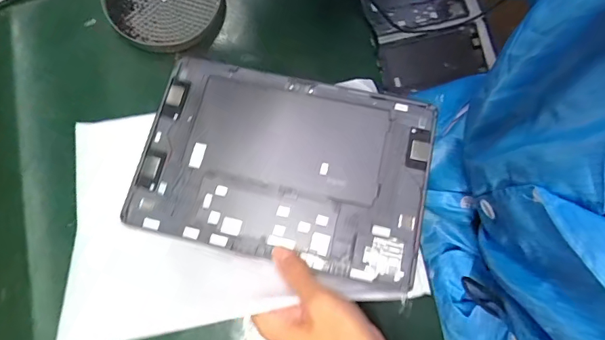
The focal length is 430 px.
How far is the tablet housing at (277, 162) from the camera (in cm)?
38.6
